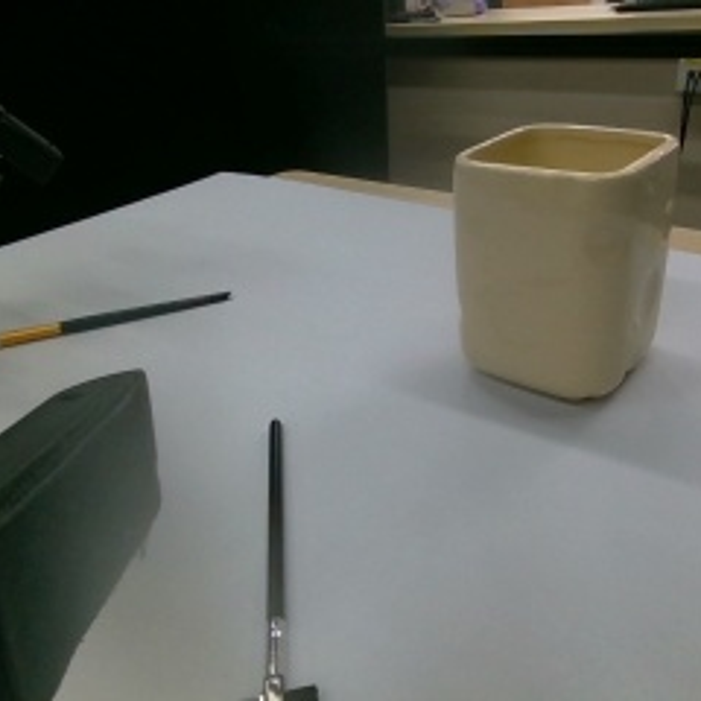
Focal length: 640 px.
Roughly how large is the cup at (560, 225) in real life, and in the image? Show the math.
Real size ≈ 13.3 cm
Opposite edges: (549, 391), (568, 126)
Size in pixels = √((568 - 549)² + (391 - 126)²) = 266 px
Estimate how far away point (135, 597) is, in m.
0.22
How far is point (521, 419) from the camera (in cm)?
29.1
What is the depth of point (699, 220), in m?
1.46
